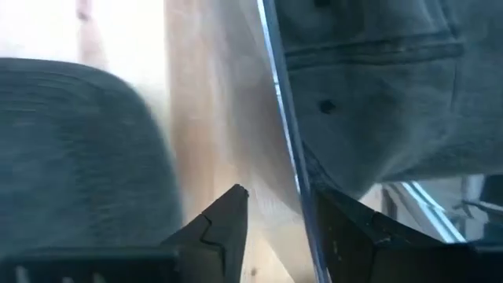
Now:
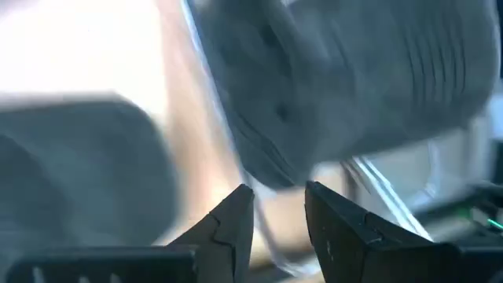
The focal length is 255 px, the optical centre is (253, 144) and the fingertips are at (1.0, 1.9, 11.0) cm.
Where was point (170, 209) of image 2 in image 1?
[169, 220]
